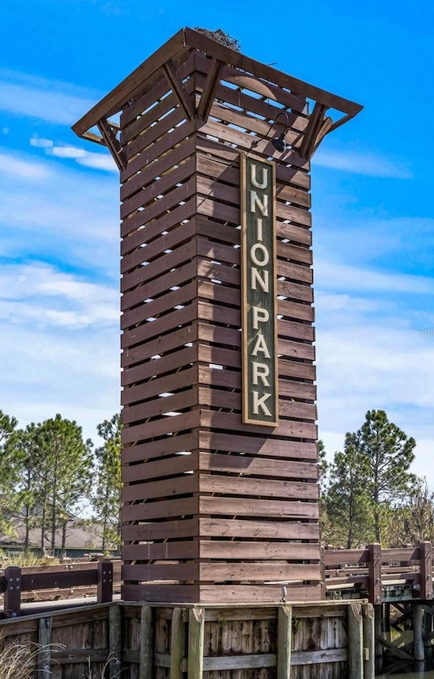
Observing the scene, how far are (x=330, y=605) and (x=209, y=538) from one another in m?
2.53

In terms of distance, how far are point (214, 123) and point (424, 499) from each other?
136 ft

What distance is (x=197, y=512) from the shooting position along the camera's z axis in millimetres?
13663

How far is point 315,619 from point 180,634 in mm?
2611

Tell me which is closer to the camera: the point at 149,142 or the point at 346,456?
the point at 149,142

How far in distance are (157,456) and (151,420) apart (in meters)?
0.74

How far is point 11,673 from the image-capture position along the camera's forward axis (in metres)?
12.2

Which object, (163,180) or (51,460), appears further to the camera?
(51,460)

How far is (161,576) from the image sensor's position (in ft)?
47.2

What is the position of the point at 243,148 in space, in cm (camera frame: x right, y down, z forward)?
(47, -342, 1564)

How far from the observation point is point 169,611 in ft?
44.5

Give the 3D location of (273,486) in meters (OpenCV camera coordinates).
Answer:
(0.94, 2.46, 14.71)

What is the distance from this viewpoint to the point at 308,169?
16603mm

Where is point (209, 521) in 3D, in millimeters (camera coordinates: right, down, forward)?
(-124, 2847, 13689)

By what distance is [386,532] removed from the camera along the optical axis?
5223 cm

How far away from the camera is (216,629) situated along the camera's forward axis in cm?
1323

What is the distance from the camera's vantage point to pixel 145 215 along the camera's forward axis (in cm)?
1616

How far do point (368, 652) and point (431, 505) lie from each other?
38.7 m

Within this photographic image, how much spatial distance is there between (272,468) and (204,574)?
7.28 ft

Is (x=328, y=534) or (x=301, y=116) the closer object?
(x=301, y=116)

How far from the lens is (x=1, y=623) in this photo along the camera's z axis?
44.1 feet
